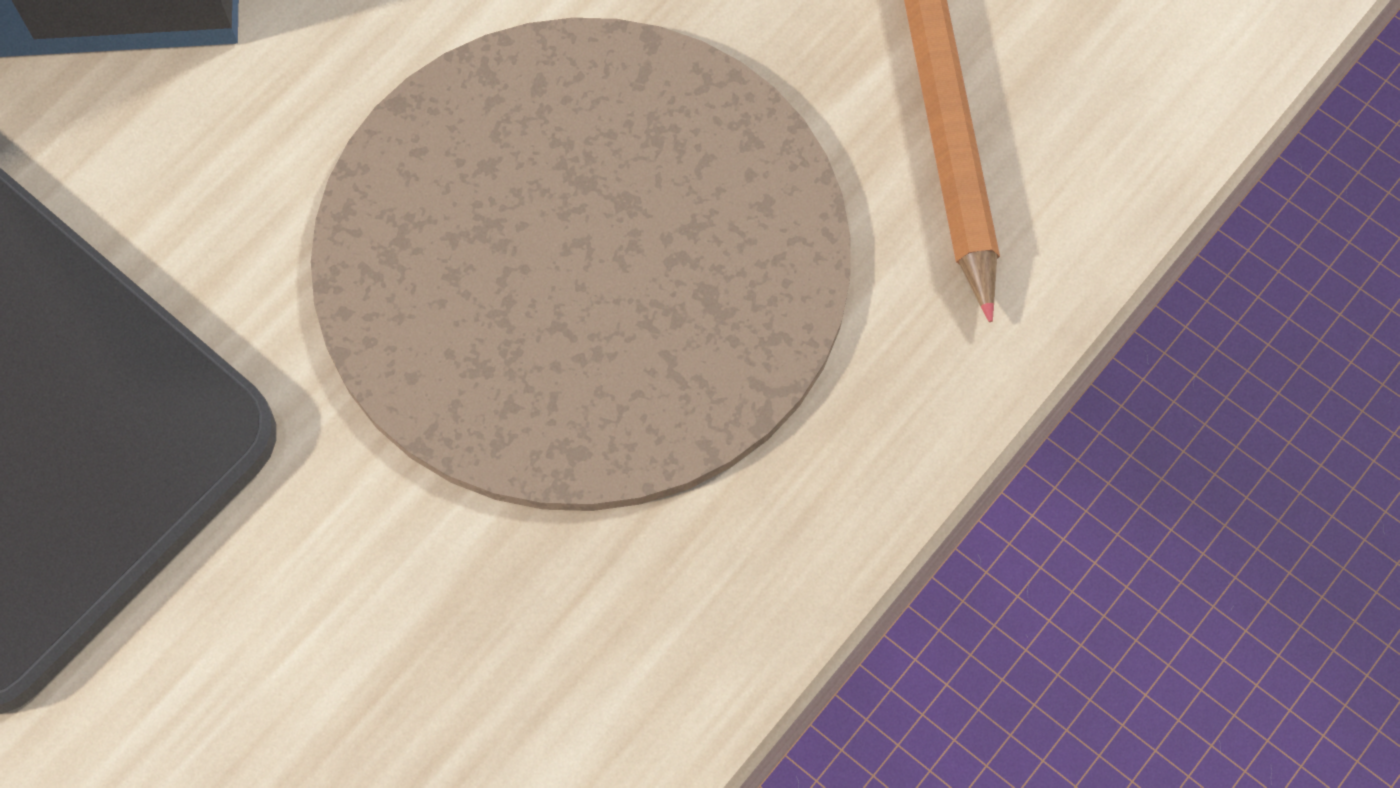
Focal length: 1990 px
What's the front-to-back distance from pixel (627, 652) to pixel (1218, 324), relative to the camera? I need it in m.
0.95 m
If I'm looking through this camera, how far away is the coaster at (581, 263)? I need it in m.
0.38 m
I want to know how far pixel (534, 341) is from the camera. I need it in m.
0.38 m
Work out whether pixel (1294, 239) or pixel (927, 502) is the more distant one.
Pixel (1294, 239)
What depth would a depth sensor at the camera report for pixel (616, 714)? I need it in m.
0.36 m
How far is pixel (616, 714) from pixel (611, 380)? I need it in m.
0.06 m
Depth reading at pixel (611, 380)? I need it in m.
0.38 m
